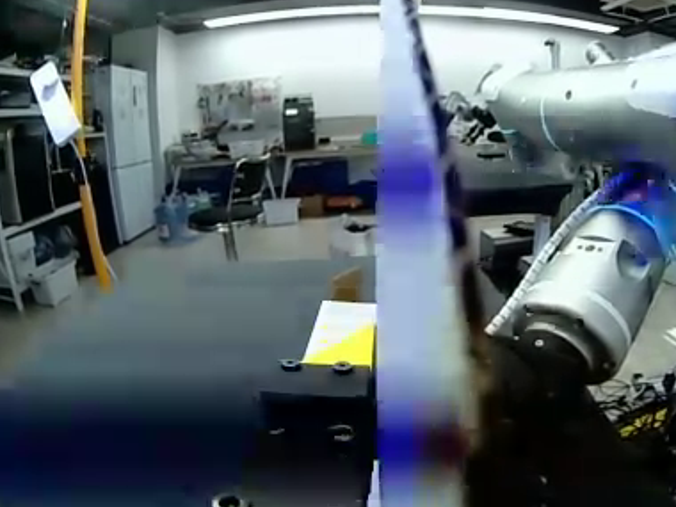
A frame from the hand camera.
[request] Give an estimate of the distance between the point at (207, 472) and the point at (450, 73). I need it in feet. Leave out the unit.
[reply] 16.8
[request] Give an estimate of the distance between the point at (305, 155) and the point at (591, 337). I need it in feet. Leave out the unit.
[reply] 13.7
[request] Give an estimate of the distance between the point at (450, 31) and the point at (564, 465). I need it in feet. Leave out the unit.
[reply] 17.4
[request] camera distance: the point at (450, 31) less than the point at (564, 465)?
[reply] No.
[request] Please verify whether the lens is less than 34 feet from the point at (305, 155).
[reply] Yes.
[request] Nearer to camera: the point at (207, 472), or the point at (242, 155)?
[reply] point at (207, 472)
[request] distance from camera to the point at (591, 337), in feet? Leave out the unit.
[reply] 0.7
